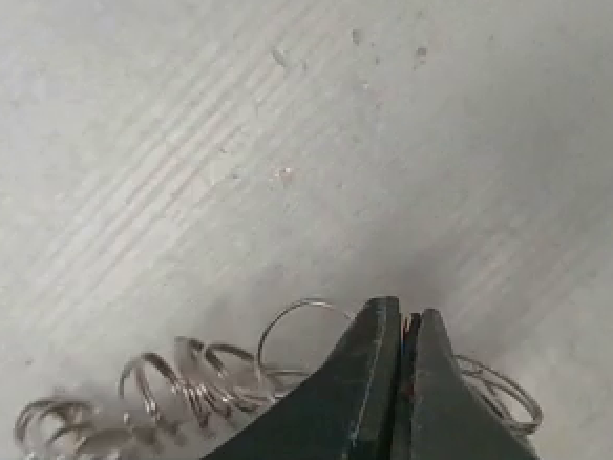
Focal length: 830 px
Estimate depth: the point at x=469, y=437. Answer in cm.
approx. 9 centimetres

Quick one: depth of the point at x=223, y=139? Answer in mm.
approx. 227 millimetres

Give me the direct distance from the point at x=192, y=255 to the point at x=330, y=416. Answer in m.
approx. 0.15 metres

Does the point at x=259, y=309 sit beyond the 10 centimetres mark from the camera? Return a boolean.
true

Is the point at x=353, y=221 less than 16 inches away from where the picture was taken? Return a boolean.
true

